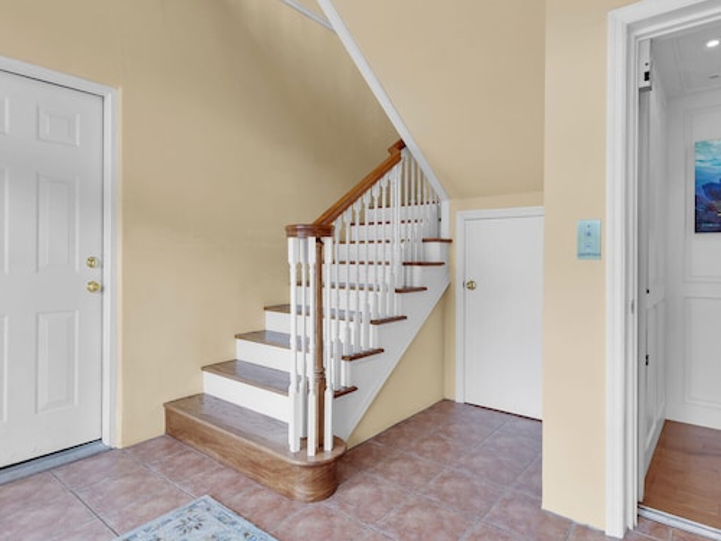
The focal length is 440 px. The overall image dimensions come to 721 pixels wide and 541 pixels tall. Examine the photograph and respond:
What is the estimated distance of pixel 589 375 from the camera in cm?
177

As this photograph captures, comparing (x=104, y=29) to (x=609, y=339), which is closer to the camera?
(x=609, y=339)

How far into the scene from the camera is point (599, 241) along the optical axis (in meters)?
1.71

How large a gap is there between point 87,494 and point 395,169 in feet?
8.19

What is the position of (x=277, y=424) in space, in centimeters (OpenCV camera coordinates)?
(-44, 84, 243)

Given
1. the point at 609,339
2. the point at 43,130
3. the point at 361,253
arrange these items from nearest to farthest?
1. the point at 609,339
2. the point at 43,130
3. the point at 361,253

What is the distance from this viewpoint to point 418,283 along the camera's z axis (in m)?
3.14

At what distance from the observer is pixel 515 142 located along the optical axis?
8.56 ft

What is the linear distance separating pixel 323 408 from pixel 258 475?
18.4 inches

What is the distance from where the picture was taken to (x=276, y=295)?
134 inches

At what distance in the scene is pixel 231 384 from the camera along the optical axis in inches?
108

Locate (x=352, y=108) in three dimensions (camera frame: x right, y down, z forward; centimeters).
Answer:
(-6, -148, 398)

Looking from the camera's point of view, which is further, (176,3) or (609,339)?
(176,3)

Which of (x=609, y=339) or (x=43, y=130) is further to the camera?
(x=43, y=130)

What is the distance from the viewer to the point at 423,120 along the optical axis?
2811 millimetres

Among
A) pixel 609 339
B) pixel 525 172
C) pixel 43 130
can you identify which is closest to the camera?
pixel 609 339

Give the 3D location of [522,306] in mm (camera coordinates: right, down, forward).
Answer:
(1164, 256, 3070)

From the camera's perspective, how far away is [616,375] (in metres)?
1.69

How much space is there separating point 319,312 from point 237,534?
0.96 m

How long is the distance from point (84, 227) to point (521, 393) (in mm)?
2959

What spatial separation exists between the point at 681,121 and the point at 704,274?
3.47 feet

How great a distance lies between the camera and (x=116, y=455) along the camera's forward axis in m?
2.50

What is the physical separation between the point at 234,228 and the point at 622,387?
8.21 feet
